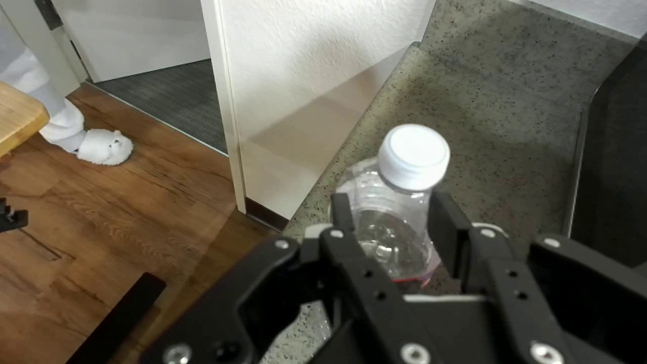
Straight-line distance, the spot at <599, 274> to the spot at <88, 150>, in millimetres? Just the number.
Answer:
1536
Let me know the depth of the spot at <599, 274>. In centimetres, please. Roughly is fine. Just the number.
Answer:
10
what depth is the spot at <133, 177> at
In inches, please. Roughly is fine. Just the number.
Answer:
53
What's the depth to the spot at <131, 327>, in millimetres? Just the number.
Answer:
1045
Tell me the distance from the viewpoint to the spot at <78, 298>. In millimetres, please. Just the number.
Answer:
1096
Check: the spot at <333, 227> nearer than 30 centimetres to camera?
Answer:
Yes.
